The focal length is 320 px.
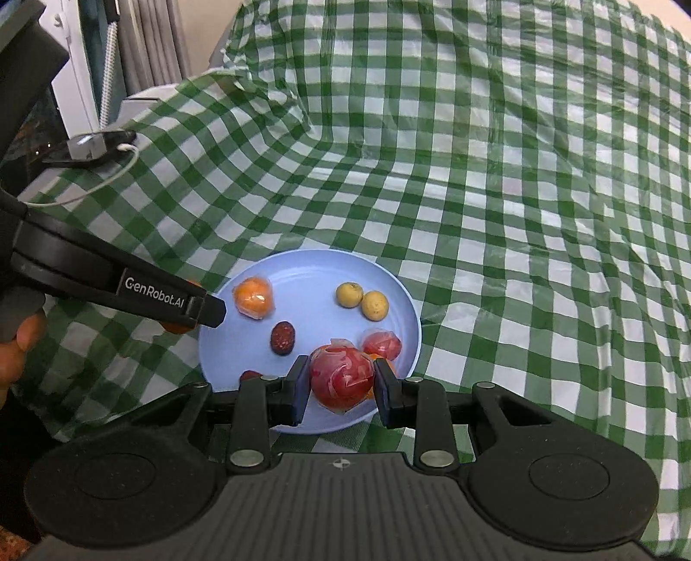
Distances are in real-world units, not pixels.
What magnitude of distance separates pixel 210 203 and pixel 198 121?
131mm

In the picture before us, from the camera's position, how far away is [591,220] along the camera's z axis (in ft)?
1.221

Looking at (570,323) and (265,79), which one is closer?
(570,323)

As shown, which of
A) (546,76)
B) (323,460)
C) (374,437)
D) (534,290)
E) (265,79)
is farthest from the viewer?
(265,79)

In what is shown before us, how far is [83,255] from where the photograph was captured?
73 millimetres

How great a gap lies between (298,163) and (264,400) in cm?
49.0

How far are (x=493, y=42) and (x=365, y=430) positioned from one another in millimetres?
585

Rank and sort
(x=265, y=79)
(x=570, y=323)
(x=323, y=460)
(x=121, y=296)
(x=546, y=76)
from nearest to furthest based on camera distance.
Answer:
(x=323, y=460), (x=121, y=296), (x=570, y=323), (x=546, y=76), (x=265, y=79)

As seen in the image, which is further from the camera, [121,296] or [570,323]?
[570,323]

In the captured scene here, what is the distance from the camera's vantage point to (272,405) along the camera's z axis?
9.0cm

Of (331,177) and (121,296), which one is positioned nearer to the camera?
(121,296)

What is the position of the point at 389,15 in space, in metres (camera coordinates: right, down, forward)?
(0.079, -0.475, 0.408)

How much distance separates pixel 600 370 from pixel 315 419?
280 millimetres

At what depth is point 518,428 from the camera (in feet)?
0.205

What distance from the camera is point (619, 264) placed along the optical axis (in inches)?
12.76

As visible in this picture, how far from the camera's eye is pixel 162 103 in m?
0.366

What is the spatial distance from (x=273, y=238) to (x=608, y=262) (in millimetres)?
452

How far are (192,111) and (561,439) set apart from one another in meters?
0.516

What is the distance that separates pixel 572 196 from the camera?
1.296 ft

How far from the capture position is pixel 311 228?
0.408m

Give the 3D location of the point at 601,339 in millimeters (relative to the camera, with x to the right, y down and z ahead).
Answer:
(280, 55, 265)

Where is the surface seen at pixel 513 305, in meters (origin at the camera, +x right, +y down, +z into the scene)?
(0.179, 0.018, 0.308)

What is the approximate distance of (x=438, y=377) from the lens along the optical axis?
0.861ft
